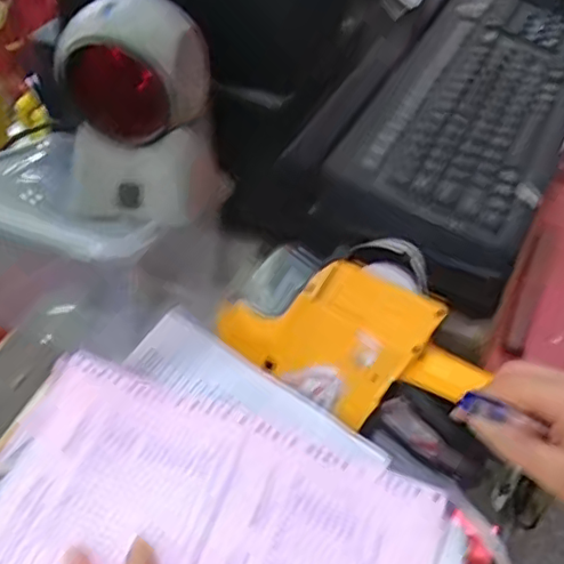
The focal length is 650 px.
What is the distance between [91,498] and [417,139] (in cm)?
36.3

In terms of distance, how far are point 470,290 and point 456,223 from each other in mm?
61

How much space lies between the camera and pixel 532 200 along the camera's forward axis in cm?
52.1

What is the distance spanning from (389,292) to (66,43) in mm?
284

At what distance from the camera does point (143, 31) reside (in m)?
0.383

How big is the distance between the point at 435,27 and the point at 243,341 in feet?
1.219

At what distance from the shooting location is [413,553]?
0.421 metres

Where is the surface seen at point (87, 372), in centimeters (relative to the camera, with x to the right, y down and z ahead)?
(-14.3, 6.7, 48.0)

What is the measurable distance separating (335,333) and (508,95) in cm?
27.1

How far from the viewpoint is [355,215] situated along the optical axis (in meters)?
0.518

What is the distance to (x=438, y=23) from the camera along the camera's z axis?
2.149 feet

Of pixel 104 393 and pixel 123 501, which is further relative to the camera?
pixel 104 393

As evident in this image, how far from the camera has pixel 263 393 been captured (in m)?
0.480

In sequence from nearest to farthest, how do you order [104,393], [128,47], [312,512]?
[128,47]
[312,512]
[104,393]

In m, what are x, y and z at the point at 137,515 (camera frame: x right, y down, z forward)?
(-0.092, 0.149, 0.419)

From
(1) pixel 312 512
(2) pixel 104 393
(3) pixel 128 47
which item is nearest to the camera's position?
(3) pixel 128 47

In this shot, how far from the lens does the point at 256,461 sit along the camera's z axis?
0.437 metres

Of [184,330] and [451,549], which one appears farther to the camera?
[184,330]

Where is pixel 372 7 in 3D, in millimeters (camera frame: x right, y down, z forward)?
(86, -260, 611)

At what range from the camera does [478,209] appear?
48.8 centimetres

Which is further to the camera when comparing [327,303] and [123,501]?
[327,303]

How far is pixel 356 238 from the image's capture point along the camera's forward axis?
0.531 metres

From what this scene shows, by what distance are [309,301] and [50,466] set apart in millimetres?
218
